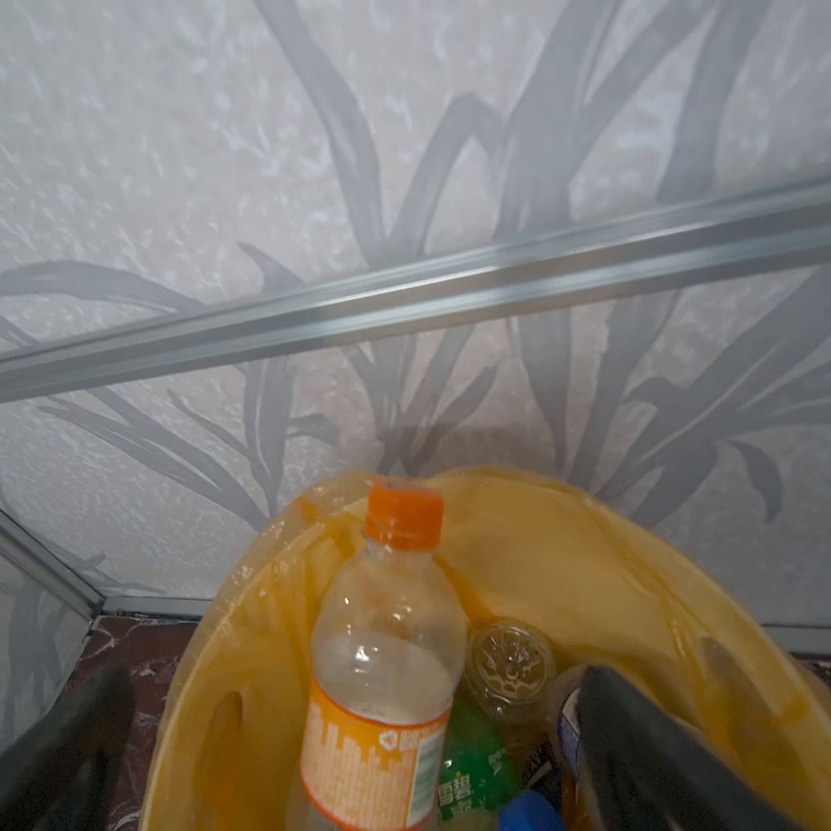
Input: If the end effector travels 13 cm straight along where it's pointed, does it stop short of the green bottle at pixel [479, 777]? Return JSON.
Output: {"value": false}
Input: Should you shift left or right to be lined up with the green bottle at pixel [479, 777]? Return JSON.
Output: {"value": "right"}
